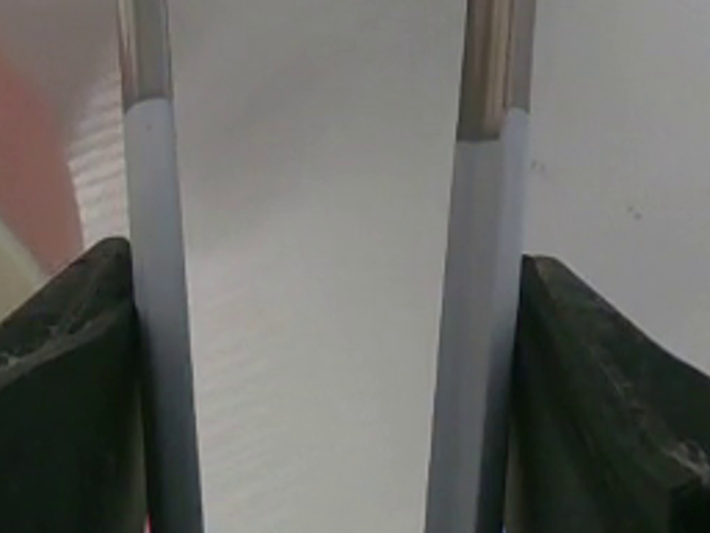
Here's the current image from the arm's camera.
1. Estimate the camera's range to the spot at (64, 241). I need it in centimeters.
19.3 centimeters
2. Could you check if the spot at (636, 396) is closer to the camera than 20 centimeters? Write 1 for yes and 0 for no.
1
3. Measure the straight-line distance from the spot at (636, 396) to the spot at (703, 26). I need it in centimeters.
20.5 centimeters
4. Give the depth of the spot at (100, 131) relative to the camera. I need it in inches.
10.3 inches
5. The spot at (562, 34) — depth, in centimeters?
27.4 centimeters
